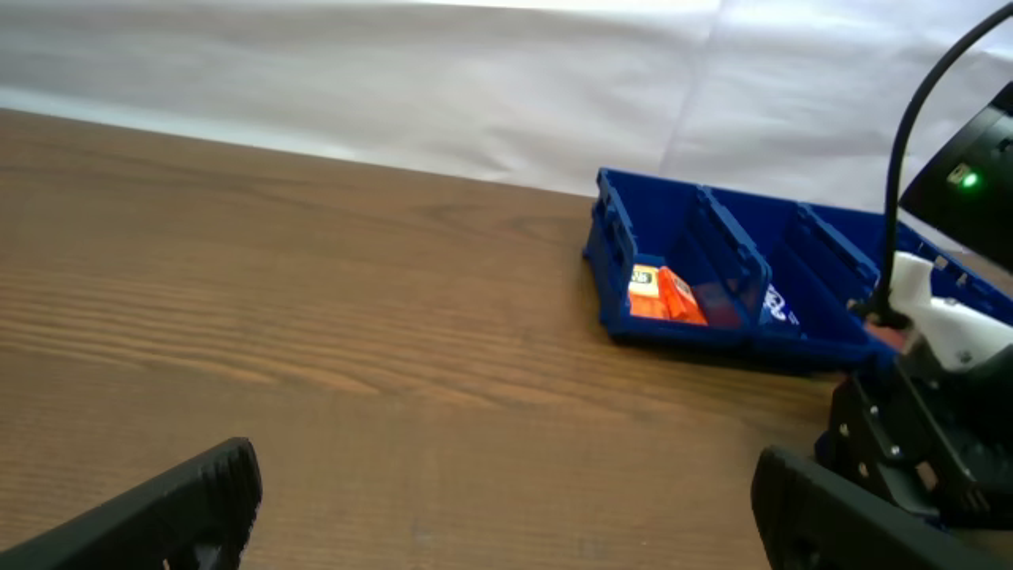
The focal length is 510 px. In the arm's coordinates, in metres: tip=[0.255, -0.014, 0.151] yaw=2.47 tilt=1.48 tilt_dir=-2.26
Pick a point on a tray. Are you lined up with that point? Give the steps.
Tray: at (610, 269)
Going straight down, the gripper lands: below the image
Error right in the image ≈ 0.092 m
Error up in the image ≈ 0.289 m
Image right, in the arm's axes = (cos(yaw), sin(yaw)) = (cos(2.47), sin(2.47)) = (-0.783, 0.622)
Image up, in the arm's axes = (-sin(yaw), cos(yaw)) = (-0.622, -0.783)
Move = error right × image right + error up × image up = 0.092 × (-0.783, 0.622) + 0.289 × (-0.622, -0.783) = (-0.252, -0.169) m
New position = tip + move = (0.255, -0.014) + (-0.252, -0.169) = (0.003, -0.183) m
Distance to move = √((-0.252)² + (-0.169)²) = 0.303 m
Lined up (within 0.02 m)? 0.303 ≥ 0.02, so no
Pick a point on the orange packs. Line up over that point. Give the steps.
Orange packs: at (665, 296)
Going straight down, the gripper lands: below the image
Error right in the image ≈ 0.137 m
Error up in the image ≈ 0.278 m
Image right, in the arm's axes = (cos(yaw), sin(yaw)) = (cos(2.47), sin(2.47)) = (-0.783, 0.622)
Image up, in the arm's axes = (-sin(yaw), cos(yaw)) = (-0.622, -0.783)
Move = error right × image right + error up × image up = 0.137 × (-0.783, 0.622) + 0.278 × (-0.622, -0.783) = (-0.280, -0.132) m
New position = tip + move = (0.255, -0.014) + (-0.280, -0.132) = (-0.025, -0.146) m
Distance to move = √((-0.280)² + (-0.132)²) = 0.310 m
Lined up before moving (within 0.02 m)? 0.310 ≥ 0.02, so no
